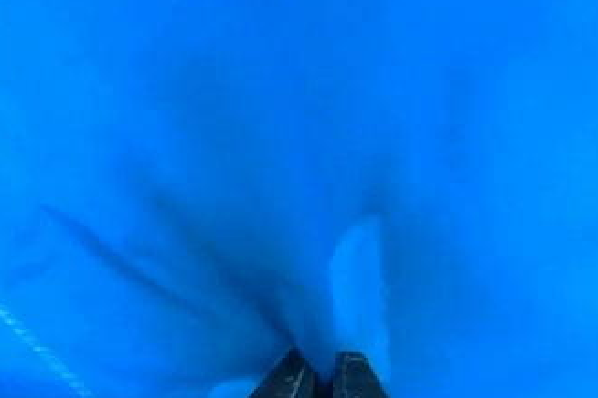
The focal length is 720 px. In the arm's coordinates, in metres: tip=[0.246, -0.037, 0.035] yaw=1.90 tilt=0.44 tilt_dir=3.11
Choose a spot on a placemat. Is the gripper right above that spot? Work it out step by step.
Placemat: at (363, 271)
Going straight down, the gripper lands at: (318, 325)
Gap right in the picture ≈ 0.011 m
Gap up in the picture ≈ 0.011 m
Picture right, in the arm's axes = (cos(yaw), sin(yaw)) = (cos(1.90), sin(1.90)) = (-0.323, 0.946)
Picture up, in the arm's axes = (-sin(yaw), cos(yaw)) = (-0.946, -0.323)
Move = gap right × picture right + gap up × picture up = 0.011 × (-0.323, 0.946) + 0.011 × (-0.946, -0.323) = (-0.014, 0.007) m
Goal = tip + move = (0.246, -0.037) + (-0.014, 0.007) = (0.232, -0.030) m
Distance to move = √((-0.014)² + 0.007²) = 0.016 m
Lined up (within 0.02 m)? 0.016 < 0.02, so yes
